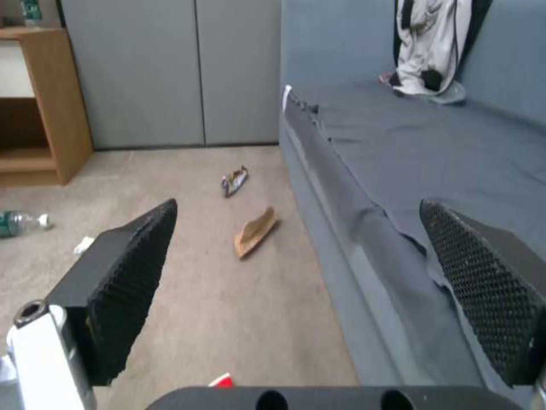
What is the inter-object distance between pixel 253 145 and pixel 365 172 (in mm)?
1049

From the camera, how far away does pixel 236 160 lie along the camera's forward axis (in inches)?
54.73

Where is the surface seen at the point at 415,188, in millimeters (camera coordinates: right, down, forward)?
(255, -20, 500)

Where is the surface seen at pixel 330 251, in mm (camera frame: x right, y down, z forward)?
(143, 91, 708)

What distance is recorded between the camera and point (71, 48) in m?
1.231

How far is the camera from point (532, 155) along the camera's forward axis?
63.9 cm

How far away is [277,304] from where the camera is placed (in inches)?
28.24

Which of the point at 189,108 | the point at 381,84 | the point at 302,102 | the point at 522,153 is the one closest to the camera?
the point at 522,153

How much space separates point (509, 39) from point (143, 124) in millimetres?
1511

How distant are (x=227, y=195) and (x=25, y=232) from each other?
0.682m

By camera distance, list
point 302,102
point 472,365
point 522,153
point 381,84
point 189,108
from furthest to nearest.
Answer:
1. point 189,108
2. point 381,84
3. point 302,102
4. point 522,153
5. point 472,365

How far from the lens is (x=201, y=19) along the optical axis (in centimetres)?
126.6

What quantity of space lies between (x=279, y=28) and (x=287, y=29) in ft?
0.444

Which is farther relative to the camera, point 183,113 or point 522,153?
point 183,113

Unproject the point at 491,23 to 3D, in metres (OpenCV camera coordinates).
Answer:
(0.719, -0.447, 0.915)

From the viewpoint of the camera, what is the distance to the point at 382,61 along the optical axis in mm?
1252

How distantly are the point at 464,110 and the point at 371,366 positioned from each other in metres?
0.771

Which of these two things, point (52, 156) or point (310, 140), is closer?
point (310, 140)

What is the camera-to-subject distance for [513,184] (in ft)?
1.729

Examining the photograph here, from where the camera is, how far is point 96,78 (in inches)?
51.06

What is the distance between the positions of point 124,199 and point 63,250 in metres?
0.272

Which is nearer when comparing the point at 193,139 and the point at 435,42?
the point at 435,42

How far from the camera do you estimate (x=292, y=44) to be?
3.997 feet
